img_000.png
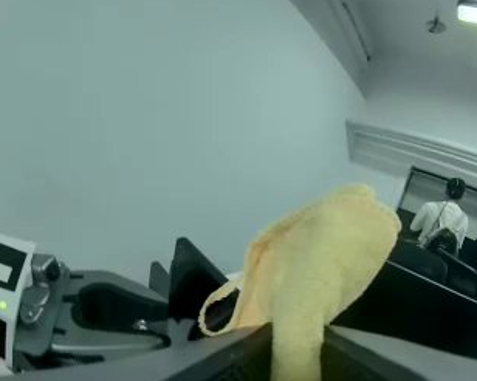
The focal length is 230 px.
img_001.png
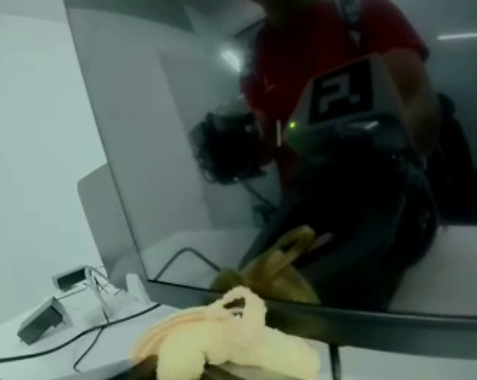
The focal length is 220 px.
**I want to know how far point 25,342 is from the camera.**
From the viewpoint of this photo, point 25,342 is 0.19 metres away.

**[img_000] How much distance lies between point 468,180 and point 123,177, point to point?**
The estimated distance from point 123,177 to point 468,180 is 3.61 metres.

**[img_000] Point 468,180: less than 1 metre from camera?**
no

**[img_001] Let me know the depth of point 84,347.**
Point 84,347 lies at roughly 0.21 metres from the camera.

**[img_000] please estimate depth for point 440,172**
The camera is separated from point 440,172 by 2.33 metres.

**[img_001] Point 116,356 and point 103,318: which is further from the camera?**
Of point 116,356 and point 103,318, the more remote from the camera is point 103,318.

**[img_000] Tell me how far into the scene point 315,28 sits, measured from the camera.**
Looking through the camera, point 315,28 is about 2.16 metres away.

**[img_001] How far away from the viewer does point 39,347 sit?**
The estimated depth of point 39,347 from the camera is 0.19 metres.

